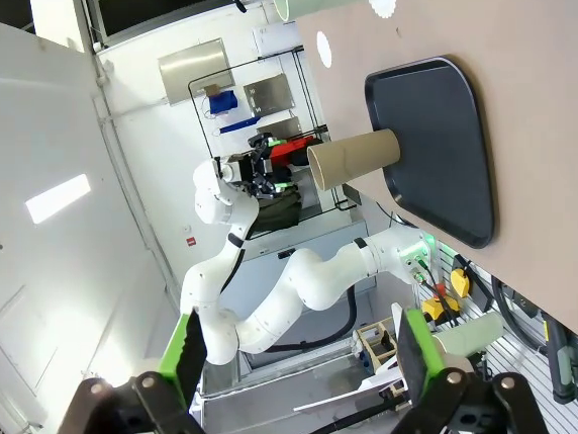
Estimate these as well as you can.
**Question:** Guess how far point (259, 60) is from the lens. Give it in meters. Roughly is fine. Return JSON.
**Answer:** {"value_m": 4.1}

**Question:** how far between point (434, 109) and point (138, 146)
Give it in meters. Roughly is fine. Return JSON.
**Answer:** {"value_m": 4.5}

**Question:** What's the z-distance of point (434, 109) from the camera, in meters? Roughly is fine. Return JSON.
**Answer:** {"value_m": 0.5}

**Question:** Roughly how far is point (49, 194) from point (81, 330) in the actual scene, in meters? Roughly is fine. Return JSON.
**Answer:** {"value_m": 1.2}

**Question:** How much further away from here is point (138, 146) than point (81, 330), in meters? Roughly is fine. Return JSON.
**Answer:** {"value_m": 1.7}

**Question:** What's the depth to point (49, 194), in meters? Roughly is fine. Return JSON.
**Answer:** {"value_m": 2.8}

**Question:** Point (42, 422) is how far from point (11, 268), in meters? Roughly is fine. Return JSON.
**Answer:** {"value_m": 1.1}

